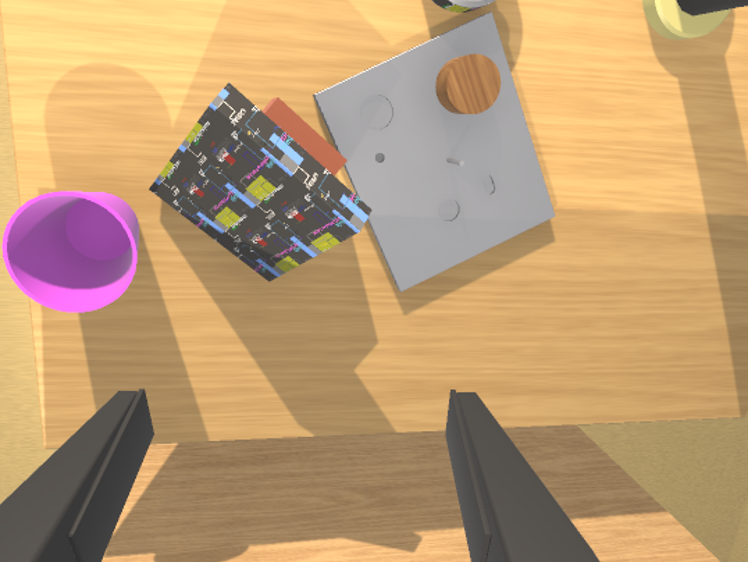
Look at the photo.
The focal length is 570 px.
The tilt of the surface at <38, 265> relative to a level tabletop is 82 deg.
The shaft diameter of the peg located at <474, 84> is 1.9 inches.
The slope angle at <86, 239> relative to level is 0 deg.
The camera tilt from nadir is 21 deg.
